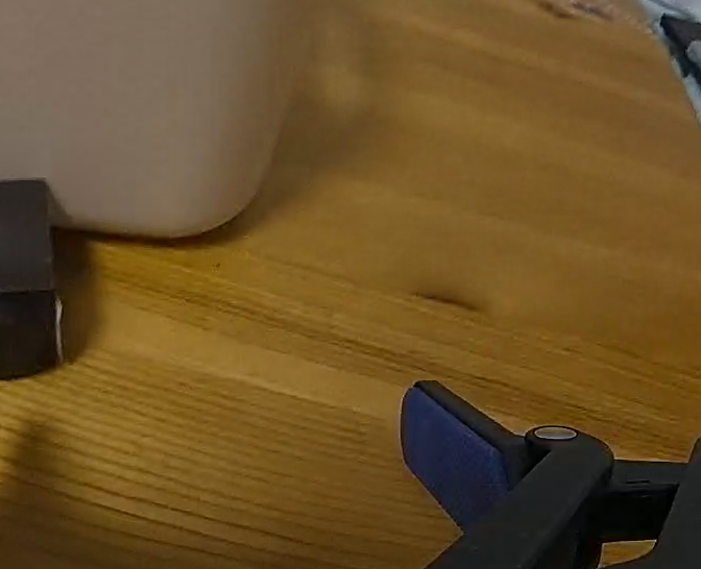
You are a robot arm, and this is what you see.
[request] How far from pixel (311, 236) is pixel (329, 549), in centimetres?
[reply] about 10.7 cm
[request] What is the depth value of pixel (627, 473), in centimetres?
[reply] about 9.6 cm
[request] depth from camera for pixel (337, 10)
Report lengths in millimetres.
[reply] about 362 mm
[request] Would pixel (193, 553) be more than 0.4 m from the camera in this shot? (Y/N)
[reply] N
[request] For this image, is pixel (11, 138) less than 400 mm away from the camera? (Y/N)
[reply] Y
